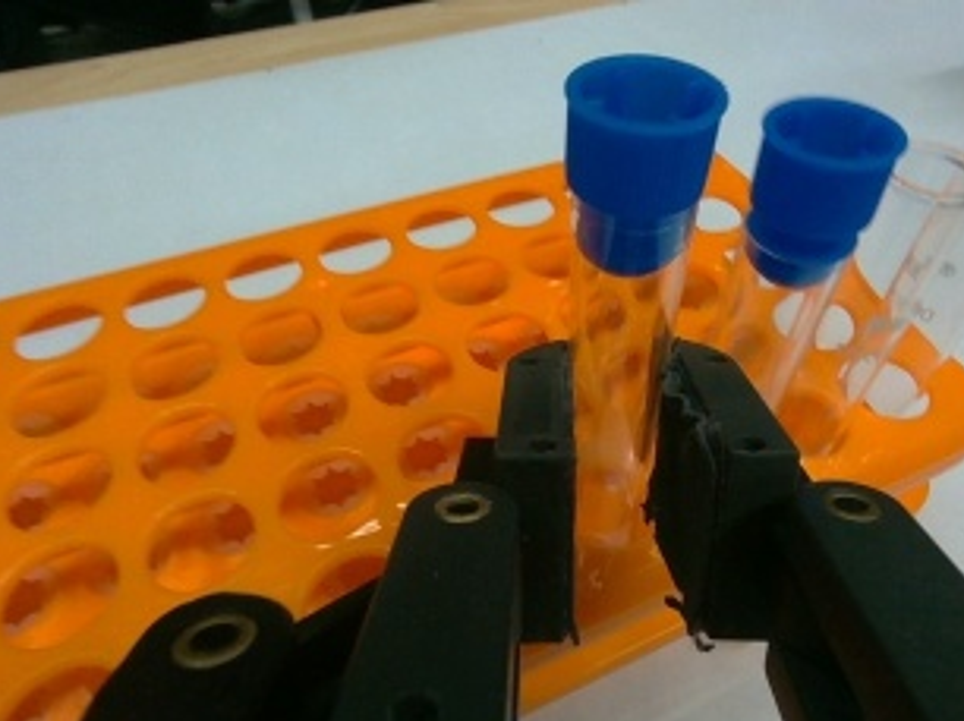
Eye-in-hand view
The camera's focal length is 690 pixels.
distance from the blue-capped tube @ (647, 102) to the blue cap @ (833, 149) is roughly 3.0 cm
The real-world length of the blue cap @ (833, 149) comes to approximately 2.3 cm.
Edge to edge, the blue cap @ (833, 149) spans 1.5 cm.
